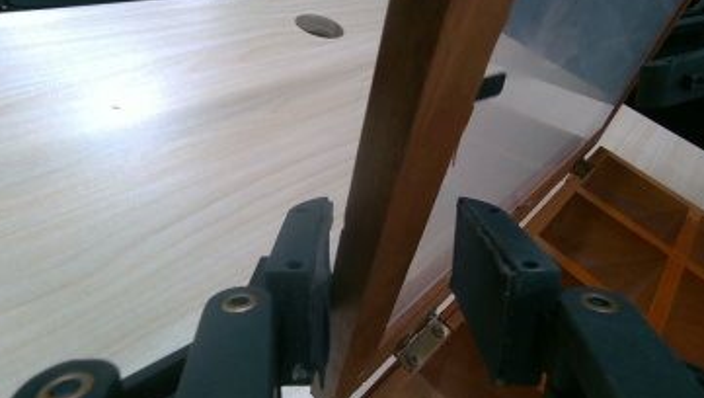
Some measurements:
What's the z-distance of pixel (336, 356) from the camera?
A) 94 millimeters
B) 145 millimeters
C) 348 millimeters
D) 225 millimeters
A) 94 millimeters
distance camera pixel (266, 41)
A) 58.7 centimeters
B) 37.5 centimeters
B) 37.5 centimeters
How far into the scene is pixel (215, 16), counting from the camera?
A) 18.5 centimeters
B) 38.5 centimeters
B) 38.5 centimeters
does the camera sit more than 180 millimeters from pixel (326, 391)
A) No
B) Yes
A) No
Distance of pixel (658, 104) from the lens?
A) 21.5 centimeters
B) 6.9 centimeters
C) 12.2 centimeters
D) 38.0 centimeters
A) 21.5 centimeters
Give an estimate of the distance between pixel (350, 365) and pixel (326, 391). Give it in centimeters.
1.4 centimeters
